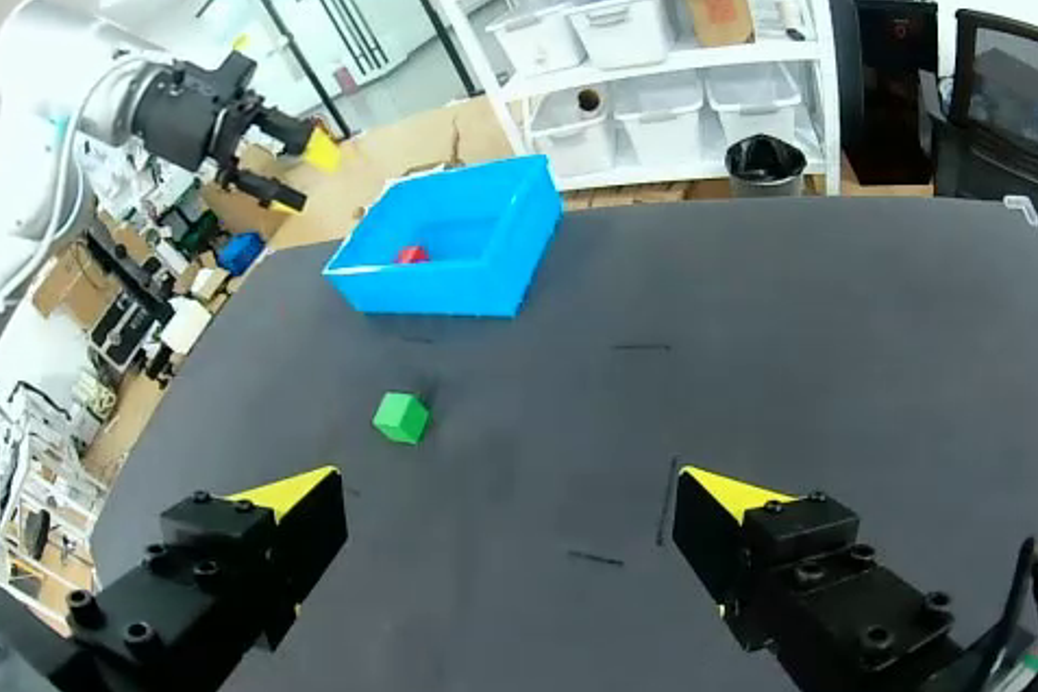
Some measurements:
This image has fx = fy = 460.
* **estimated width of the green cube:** 2 in.
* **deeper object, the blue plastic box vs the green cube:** The blue plastic box.
